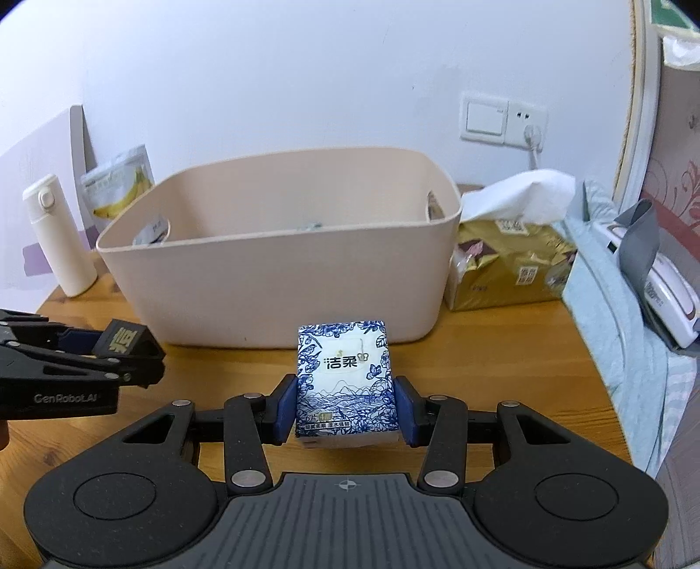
### what's the real distance the blue-and-white pocket tissue pack at pixel (346, 381) to the gold tissue pack at pixel (510, 267)
Report lengths in cm.
20.4 cm

### what is distance between the point at (152, 113) and the point at (466, 357)
Report lengths in cm.
68.6 cm

### the blue-and-white pocket tissue pack at pixel (346, 381) or the gold tissue pack at pixel (510, 267) nearer to camera
the blue-and-white pocket tissue pack

### Estimate how far from the lens the point at (259, 99) is. Report lengths in cm.
48.0 cm

